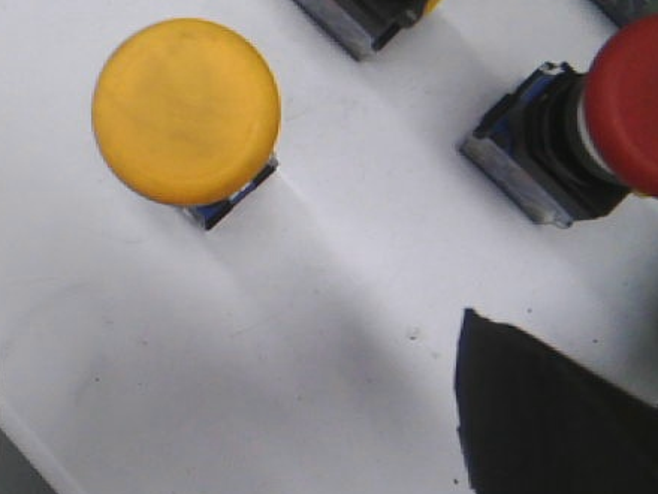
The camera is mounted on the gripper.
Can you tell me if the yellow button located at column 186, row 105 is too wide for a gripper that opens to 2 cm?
Yes.
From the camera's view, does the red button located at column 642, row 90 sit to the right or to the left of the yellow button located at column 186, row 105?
right
